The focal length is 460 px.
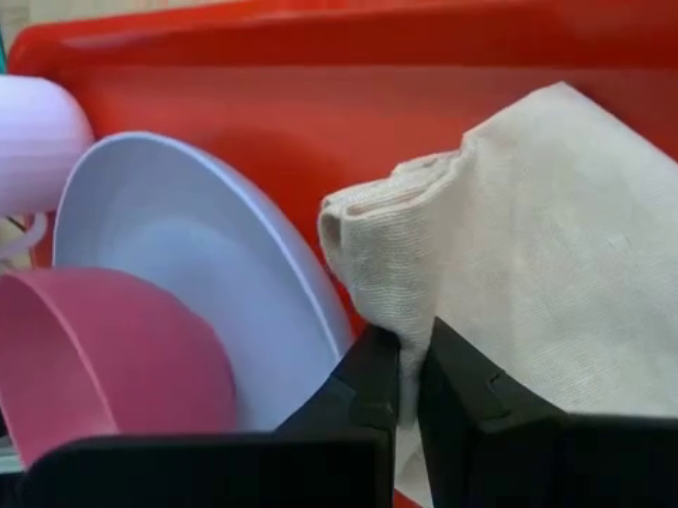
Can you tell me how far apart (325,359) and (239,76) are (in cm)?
13.5

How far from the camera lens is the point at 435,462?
3.03 inches

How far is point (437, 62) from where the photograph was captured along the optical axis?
0.497 ft

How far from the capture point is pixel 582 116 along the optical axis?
0.12m

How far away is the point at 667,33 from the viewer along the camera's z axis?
0.11m

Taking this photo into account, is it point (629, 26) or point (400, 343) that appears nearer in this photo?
point (400, 343)

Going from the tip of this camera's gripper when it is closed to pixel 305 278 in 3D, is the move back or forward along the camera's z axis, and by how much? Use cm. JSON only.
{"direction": "forward", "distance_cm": 5.0}

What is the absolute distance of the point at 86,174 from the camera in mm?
251

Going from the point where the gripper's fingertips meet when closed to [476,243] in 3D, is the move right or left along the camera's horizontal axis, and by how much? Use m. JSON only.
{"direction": "right", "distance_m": 0.024}

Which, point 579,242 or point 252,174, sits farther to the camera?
point 252,174

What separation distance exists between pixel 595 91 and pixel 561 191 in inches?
1.20

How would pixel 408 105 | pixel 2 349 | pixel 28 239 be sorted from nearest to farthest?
pixel 408 105 < pixel 2 349 < pixel 28 239

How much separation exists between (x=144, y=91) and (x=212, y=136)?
0.06 meters

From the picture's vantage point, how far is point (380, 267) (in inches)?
3.60

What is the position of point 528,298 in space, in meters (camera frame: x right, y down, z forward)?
(0.054, 0.013, 0.128)

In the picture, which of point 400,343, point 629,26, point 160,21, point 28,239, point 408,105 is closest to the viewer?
point 400,343

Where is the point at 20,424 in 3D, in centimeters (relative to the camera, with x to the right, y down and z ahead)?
(-17.9, 9.6, 26.2)

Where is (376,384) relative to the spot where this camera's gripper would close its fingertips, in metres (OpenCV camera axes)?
(-0.009, 0.001, -0.039)

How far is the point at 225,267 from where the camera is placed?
0.793 feet

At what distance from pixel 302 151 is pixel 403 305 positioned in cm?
12.2

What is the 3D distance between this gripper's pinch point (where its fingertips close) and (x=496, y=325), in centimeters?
3.5

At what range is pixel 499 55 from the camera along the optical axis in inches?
5.38

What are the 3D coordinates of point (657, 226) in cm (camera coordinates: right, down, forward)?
(8.3, -0.7, 11.5)

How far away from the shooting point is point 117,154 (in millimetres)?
230

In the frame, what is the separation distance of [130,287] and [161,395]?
57mm

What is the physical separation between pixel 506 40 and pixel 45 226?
0.33m

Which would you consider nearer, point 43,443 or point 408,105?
point 408,105
